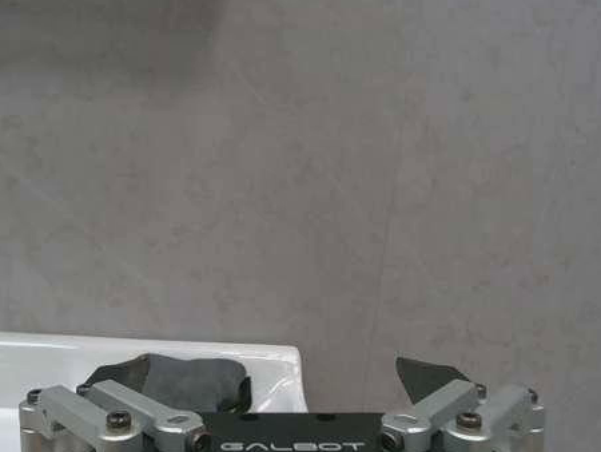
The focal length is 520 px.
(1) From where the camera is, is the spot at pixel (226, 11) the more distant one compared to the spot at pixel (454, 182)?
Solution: No.
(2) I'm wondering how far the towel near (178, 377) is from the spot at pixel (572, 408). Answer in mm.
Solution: The distance is about 449 mm.
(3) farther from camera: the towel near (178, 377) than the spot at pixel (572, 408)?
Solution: No.
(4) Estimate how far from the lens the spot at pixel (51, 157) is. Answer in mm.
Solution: It's roughly 448 mm from the lens.
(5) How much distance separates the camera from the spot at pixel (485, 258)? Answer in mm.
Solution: 547 mm from the camera.
